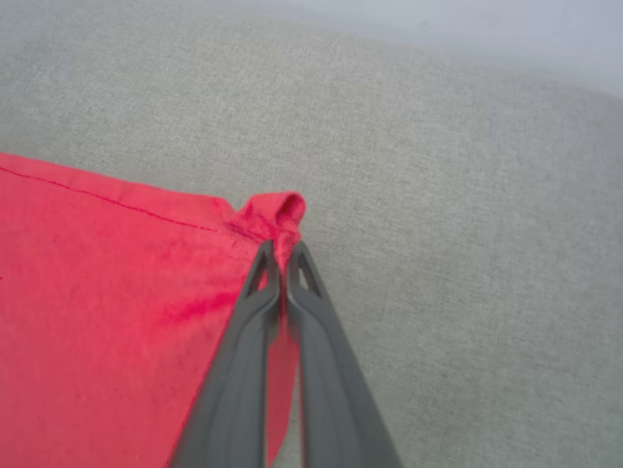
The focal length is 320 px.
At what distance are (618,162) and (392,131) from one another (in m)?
0.185

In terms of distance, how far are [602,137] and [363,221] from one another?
0.224m

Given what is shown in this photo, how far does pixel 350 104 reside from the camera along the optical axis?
27.0cm

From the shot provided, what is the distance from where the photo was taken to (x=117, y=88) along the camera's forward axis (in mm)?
262

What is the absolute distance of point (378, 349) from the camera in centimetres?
20.5

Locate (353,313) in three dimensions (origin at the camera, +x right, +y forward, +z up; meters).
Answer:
(0.027, 0.210, -0.051)

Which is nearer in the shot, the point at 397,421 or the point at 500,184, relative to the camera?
the point at 397,421

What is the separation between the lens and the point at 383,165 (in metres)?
0.249

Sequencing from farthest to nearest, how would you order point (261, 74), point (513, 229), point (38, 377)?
point (261, 74), point (513, 229), point (38, 377)

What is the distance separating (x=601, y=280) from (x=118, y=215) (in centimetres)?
34.2

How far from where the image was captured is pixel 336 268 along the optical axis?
0.717 feet

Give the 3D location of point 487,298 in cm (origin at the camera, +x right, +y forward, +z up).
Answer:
(11.6, 22.0, -4.3)

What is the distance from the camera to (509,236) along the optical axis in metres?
0.236

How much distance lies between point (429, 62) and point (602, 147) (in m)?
0.159

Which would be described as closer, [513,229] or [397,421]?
[397,421]

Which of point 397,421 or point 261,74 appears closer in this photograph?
point 397,421

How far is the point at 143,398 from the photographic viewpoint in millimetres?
179

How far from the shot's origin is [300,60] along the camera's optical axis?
288 mm

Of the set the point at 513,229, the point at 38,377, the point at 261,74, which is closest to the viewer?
the point at 38,377

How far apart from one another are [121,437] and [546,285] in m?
0.288

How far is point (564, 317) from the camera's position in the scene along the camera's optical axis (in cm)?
22.1

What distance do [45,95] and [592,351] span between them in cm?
46.7

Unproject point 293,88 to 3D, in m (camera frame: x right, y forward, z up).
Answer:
(-0.015, 0.273, 0.126)
